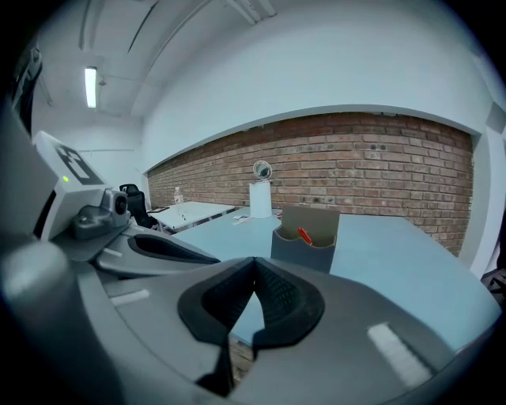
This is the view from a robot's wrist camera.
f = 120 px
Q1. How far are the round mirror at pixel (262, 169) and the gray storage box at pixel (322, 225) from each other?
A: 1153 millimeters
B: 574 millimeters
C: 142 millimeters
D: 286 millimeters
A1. B: 574 millimeters

